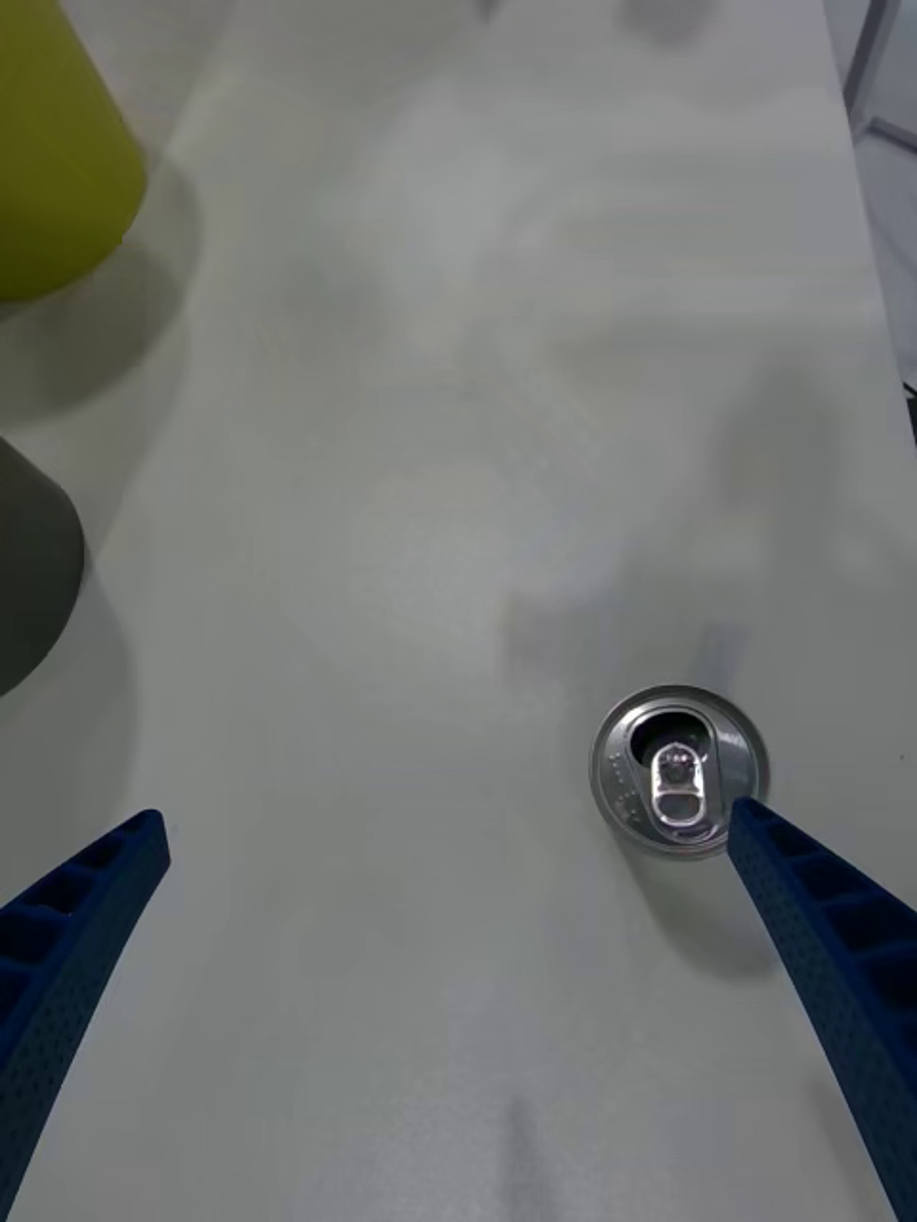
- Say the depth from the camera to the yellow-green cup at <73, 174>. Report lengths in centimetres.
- 44.0 centimeters
